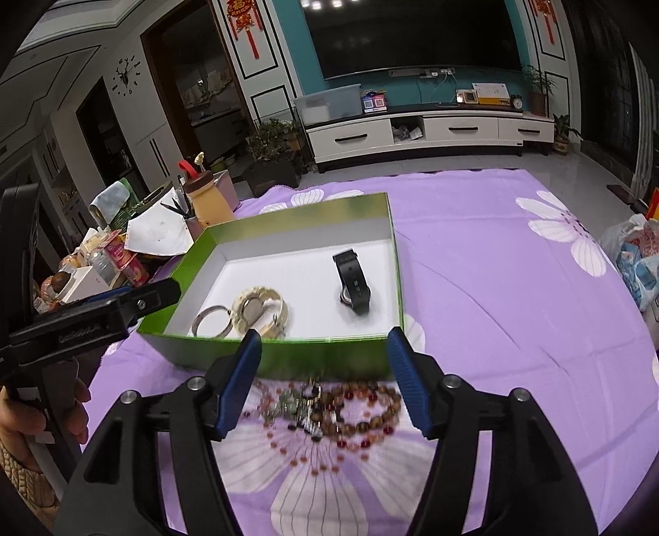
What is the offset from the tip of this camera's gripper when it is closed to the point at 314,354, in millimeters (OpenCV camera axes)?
(-9, 25, 45)

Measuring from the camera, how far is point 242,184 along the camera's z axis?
2339mm

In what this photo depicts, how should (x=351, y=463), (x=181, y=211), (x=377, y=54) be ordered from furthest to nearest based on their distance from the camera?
(x=377, y=54)
(x=181, y=211)
(x=351, y=463)

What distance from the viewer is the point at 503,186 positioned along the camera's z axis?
0.38m

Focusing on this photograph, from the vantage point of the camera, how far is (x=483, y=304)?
0.22 m

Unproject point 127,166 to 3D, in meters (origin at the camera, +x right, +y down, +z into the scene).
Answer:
(-3.129, -1.595, 2.838)

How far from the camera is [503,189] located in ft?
1.22

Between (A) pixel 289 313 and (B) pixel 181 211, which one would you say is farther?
(B) pixel 181 211

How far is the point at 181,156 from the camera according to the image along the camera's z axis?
2187 mm

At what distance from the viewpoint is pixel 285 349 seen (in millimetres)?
176

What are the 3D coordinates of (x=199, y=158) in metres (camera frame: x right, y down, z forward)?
(-0.254, -0.219, 0.429)

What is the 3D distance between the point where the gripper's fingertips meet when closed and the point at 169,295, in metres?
0.11

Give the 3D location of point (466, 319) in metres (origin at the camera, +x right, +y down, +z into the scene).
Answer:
(0.138, 0.050, 0.219)

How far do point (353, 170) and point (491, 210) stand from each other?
157.2cm

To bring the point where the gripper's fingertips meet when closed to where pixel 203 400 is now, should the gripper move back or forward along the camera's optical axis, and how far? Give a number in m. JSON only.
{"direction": "back", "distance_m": 0.060}

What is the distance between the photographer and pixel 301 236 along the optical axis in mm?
355

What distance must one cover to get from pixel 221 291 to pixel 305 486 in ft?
0.93

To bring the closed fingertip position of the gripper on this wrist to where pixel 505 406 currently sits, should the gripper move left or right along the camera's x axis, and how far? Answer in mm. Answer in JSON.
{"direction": "right", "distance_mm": 61}

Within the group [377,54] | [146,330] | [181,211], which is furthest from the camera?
[377,54]

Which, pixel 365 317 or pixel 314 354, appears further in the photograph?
pixel 365 317

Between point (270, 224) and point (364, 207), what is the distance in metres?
0.13

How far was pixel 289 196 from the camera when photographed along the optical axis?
55.0 cm

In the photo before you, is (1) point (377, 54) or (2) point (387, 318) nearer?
(2) point (387, 318)

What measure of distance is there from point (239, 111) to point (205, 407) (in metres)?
4.32

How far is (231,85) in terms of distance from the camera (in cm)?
299.1

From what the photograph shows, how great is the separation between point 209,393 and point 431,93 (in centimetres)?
222.1

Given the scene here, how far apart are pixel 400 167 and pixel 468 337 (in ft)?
5.48
